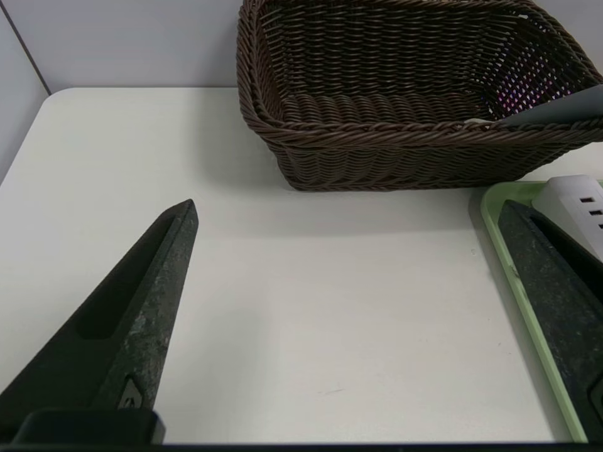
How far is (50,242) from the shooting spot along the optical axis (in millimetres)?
333

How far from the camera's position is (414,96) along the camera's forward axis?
17.63 inches

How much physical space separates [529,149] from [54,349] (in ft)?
1.101

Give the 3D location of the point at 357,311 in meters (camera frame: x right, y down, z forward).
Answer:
(0.043, 0.064, 0.304)

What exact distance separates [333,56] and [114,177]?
249 mm

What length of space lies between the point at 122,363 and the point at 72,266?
29.0 cm

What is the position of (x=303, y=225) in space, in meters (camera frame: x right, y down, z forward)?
(0.002, -0.001, 0.350)

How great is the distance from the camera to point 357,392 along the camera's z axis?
10.60 inches

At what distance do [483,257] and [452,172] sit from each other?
0.077 m

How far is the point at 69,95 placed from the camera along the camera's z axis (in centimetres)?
44.7

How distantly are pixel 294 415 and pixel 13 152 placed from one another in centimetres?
36.4

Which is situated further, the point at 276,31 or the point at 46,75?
the point at 46,75

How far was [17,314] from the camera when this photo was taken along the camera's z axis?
297 mm

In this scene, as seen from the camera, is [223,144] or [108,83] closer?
[223,144]

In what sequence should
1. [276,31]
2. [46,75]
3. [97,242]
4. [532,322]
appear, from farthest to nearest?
1. [46,75]
2. [276,31]
3. [97,242]
4. [532,322]

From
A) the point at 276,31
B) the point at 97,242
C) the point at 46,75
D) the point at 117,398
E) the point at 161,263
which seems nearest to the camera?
the point at 117,398

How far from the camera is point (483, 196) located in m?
0.359

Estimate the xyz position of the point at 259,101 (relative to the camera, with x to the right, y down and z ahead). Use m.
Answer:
(-0.029, -0.089, 0.289)

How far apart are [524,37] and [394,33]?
0.424ft

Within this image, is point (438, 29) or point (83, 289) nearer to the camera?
point (83, 289)

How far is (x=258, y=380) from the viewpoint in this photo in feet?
0.894

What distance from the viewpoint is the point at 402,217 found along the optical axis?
0.358m

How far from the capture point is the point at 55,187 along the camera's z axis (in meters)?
0.368
